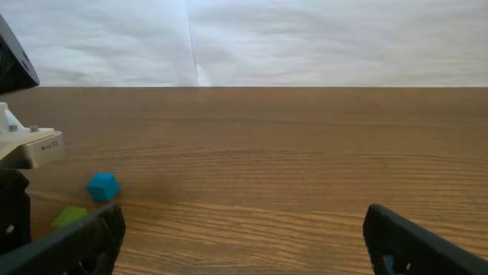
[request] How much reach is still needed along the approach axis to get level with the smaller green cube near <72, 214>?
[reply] 0.136 metres.
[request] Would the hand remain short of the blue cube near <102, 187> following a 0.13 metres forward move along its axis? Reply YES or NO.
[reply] YES.
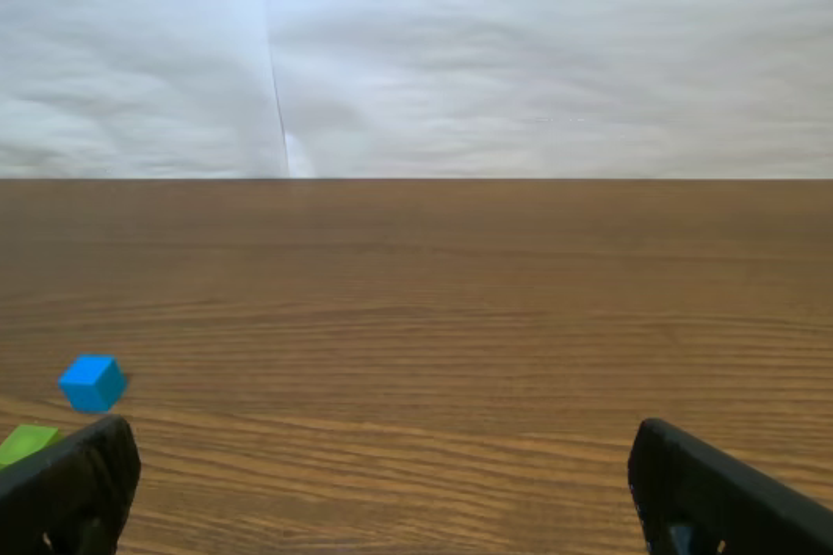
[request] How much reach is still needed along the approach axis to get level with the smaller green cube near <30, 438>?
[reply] 0.137 metres.
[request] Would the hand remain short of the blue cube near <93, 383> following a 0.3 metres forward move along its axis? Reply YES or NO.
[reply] NO.
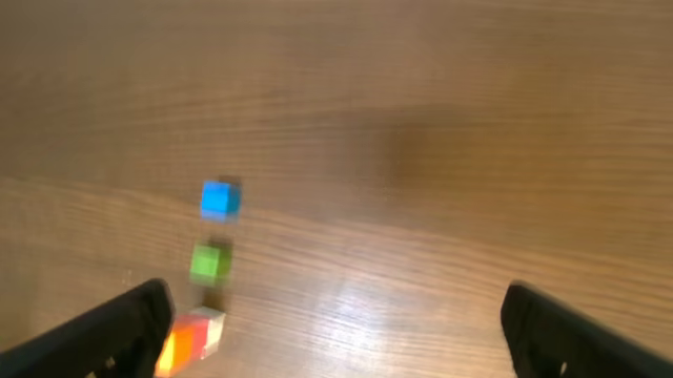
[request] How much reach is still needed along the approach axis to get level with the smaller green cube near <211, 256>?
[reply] 0.190 metres.
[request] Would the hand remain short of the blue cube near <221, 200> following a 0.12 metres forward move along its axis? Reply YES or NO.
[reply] YES.
